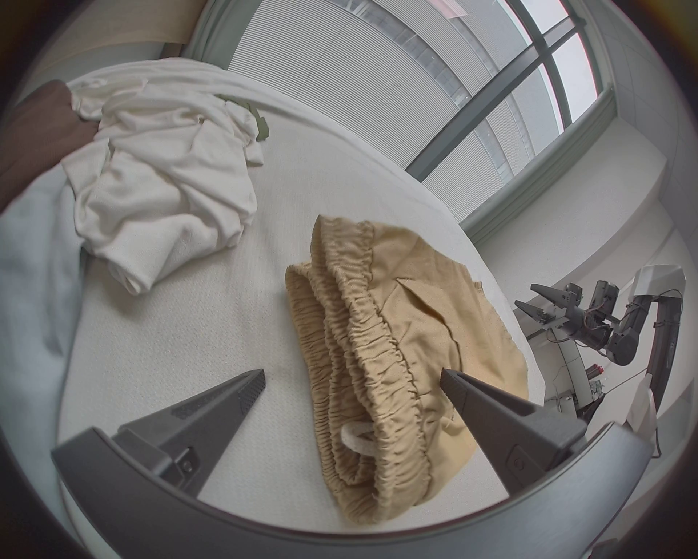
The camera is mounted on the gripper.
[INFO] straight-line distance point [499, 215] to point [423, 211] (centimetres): 151.7
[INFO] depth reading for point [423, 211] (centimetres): 53.4
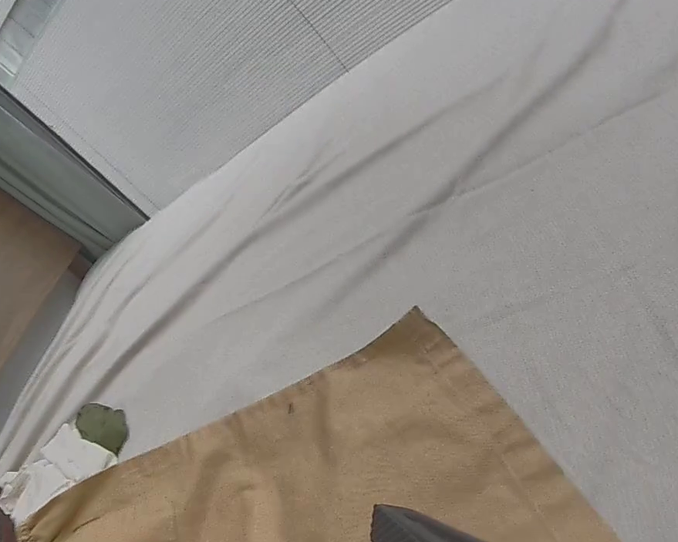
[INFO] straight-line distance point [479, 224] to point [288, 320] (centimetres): 20.5
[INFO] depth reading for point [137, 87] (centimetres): 102.5
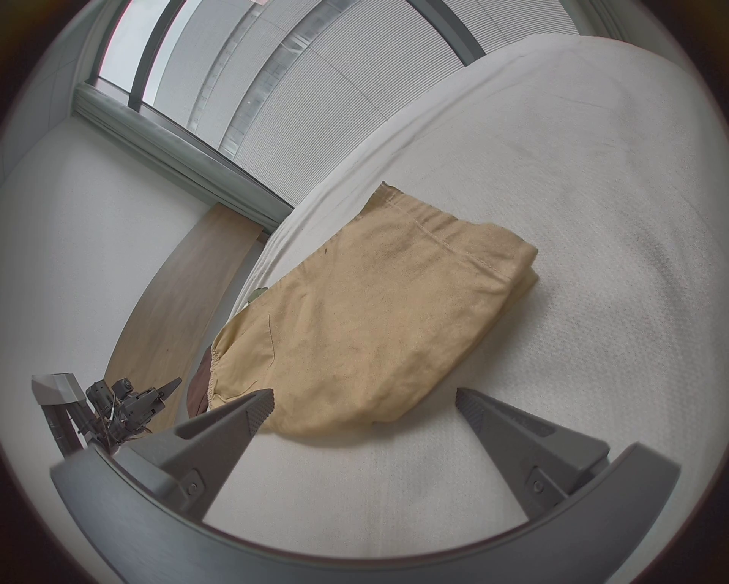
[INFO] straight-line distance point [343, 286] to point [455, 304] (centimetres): 11.6
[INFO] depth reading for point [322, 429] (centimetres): 11.3
